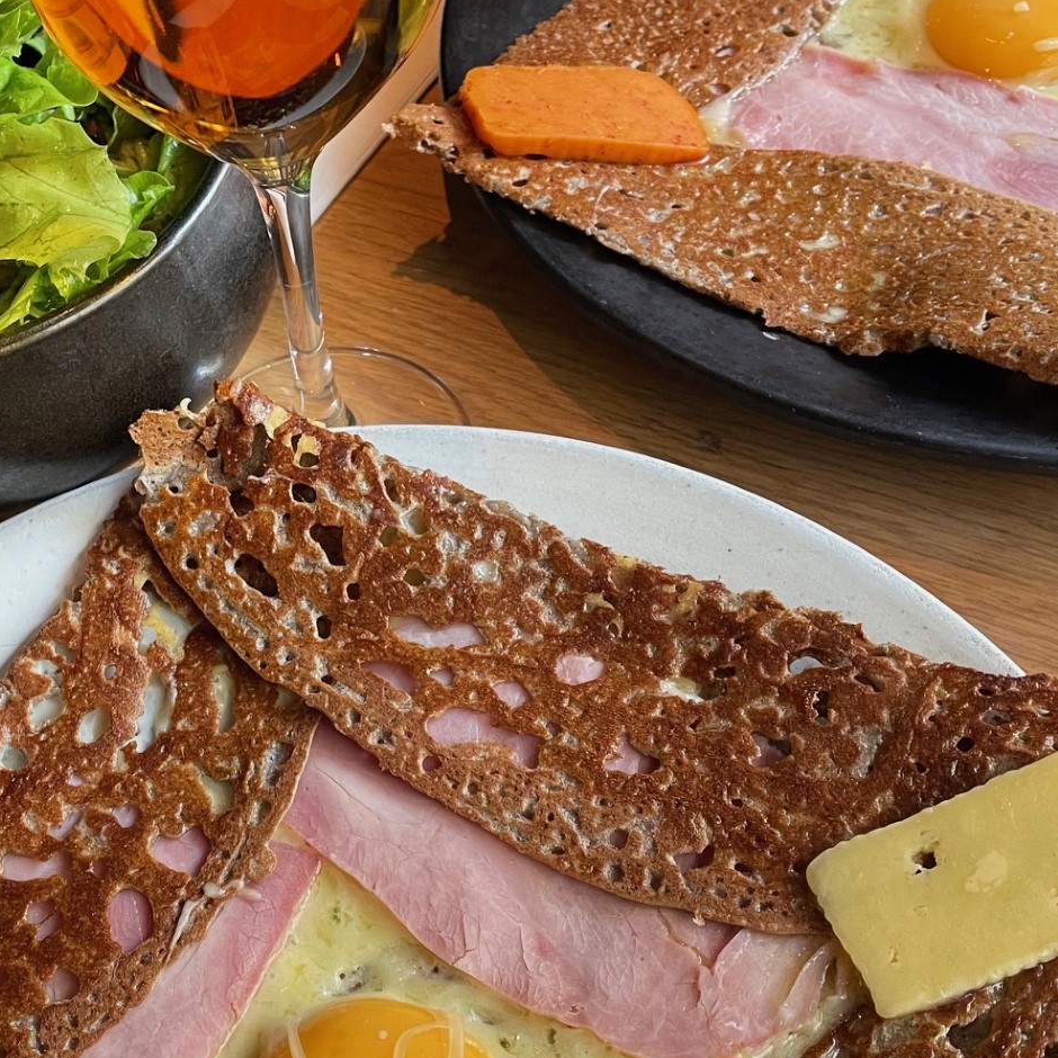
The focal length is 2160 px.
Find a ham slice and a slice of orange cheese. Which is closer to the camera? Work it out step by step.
Ham slice: at (554, 922), depth ≈ 34.2 cm
Slice of orange cheese: at (582, 114), depth ≈ 42.9 cm
Comparison: 34.2 < 42.9
Closer to the camera: ham slice
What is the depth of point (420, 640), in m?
0.364
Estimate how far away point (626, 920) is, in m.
0.339
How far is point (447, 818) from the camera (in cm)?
35.2
